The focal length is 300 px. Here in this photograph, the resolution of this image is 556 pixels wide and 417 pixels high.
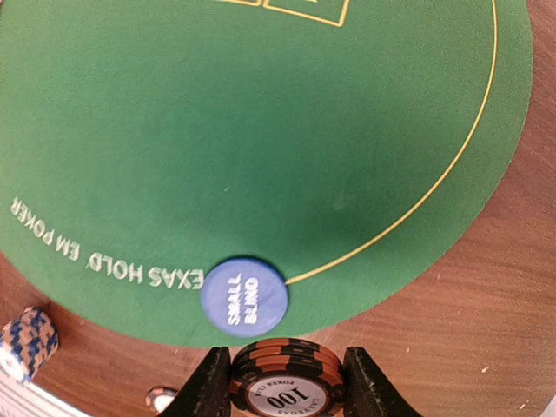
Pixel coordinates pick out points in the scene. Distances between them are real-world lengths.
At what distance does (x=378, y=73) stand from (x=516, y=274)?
16.8cm

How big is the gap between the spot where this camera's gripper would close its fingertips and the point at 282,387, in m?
0.012

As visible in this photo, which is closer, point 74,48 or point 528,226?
point 74,48

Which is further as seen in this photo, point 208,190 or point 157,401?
point 157,401

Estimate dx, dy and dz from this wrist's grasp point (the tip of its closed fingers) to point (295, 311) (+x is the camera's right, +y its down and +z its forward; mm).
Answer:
(6, 5, 69)

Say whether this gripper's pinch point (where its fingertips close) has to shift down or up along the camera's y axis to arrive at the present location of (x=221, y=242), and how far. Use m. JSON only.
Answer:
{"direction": "up", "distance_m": 0.035}

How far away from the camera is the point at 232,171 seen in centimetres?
14.8

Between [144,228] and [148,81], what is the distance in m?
0.081

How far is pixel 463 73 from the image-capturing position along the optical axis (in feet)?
0.456

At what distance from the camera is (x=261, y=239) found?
0.505 feet

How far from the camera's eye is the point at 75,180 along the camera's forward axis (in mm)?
148

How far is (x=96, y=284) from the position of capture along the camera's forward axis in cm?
15.9

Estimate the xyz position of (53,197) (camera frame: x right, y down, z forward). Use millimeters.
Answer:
(-147, -6, 150)

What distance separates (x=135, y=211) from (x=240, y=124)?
7.5 cm

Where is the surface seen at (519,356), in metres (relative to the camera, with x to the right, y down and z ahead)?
(0.206, 0.131, 0.175)

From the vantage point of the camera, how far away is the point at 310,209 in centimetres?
15.2

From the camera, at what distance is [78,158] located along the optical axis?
0.146 metres

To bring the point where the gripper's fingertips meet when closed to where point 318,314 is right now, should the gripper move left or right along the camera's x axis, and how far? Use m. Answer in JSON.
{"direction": "right", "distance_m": 0.019}

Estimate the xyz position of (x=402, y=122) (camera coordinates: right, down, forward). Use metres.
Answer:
(0.064, -0.045, 0.144)

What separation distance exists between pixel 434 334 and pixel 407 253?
2.73 inches

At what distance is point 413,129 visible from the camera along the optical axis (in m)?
0.145

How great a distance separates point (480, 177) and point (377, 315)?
4.13 inches

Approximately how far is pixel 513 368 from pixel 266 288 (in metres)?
0.238

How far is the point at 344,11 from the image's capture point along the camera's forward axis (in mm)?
134

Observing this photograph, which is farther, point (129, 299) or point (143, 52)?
point (129, 299)
